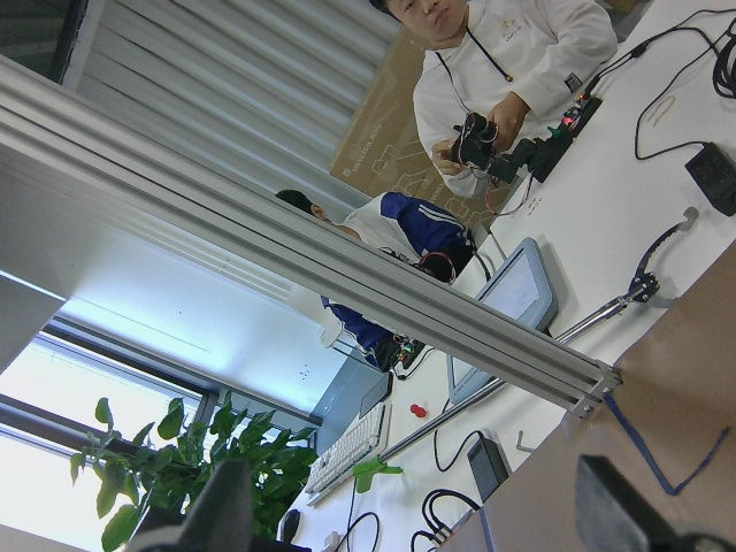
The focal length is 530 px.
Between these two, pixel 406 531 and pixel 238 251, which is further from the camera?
pixel 406 531

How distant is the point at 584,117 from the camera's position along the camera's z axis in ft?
3.528

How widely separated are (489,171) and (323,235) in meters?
0.751

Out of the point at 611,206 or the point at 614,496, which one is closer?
the point at 614,496

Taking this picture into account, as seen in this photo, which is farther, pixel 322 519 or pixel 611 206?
pixel 322 519

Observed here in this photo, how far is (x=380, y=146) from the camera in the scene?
2880 mm

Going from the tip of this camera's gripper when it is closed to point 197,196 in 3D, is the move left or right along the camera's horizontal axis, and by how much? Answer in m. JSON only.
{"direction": "left", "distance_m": 0.170}

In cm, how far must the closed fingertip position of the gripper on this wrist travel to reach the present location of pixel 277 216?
36.8

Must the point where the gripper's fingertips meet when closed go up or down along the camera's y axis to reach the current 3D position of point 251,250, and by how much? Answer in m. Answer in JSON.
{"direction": "up", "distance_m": 0.082}

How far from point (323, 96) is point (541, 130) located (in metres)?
2.105

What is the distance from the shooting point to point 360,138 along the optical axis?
286.4cm

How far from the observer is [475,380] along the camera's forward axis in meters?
0.960

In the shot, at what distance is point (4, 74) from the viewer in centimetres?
41.8

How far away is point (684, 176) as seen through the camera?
75.4cm

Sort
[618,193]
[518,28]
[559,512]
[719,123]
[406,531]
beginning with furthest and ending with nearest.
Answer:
[518,28], [406,531], [618,193], [719,123], [559,512]

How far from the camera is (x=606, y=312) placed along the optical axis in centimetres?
73.5

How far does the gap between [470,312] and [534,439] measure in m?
0.354

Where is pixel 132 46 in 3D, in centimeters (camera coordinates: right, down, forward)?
(-137.8, -129.4, 302.8)

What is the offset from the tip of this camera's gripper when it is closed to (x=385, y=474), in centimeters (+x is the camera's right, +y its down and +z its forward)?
(1.5, 39.0, 103.0)

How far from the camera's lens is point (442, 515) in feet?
2.878

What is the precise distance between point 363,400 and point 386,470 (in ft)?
1.356

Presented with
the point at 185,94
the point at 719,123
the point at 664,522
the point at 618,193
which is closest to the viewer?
the point at 664,522

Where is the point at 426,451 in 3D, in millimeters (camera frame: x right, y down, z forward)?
(104, 358, 1070)

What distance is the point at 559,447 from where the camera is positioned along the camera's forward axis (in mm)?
633

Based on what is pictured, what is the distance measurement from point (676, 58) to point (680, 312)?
562 mm

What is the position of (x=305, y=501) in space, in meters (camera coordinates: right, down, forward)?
(-0.205, 0.681, 1.581)

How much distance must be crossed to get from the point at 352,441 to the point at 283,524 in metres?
0.462
